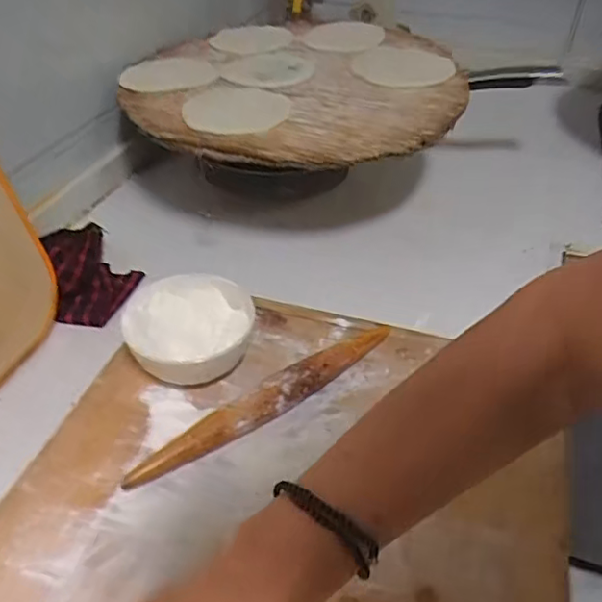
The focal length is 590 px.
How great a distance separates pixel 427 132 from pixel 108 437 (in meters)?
0.45

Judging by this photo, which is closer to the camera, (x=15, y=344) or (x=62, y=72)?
(x=15, y=344)

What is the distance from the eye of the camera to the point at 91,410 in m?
0.49

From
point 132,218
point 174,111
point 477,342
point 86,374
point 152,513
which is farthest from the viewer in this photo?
point 132,218

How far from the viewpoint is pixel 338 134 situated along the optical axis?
0.63 metres

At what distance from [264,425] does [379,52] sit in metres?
0.55

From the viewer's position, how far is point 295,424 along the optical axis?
479 millimetres

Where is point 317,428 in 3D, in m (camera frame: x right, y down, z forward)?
(0.014, 0.103, 0.478)

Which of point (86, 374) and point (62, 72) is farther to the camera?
point (62, 72)

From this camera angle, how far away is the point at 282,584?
10.10 inches

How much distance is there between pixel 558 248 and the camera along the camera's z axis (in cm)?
72.3

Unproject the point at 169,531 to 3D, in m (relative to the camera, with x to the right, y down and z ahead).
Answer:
(-0.092, 0.161, 0.414)

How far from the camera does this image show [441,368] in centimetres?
29.8

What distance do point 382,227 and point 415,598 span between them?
1.530 ft

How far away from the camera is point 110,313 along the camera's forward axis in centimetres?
61.1

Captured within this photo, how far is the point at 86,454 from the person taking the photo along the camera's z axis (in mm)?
460

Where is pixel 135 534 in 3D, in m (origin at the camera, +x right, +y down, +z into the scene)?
(-0.116, 0.162, 0.412)

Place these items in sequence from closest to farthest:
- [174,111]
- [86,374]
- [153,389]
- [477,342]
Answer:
[477,342] < [153,389] < [86,374] < [174,111]

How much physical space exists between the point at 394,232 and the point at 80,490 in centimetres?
48.0

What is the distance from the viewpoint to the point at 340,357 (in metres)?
0.51

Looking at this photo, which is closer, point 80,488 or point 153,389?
point 80,488

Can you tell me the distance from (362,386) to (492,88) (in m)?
0.49

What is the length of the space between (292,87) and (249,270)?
231 mm
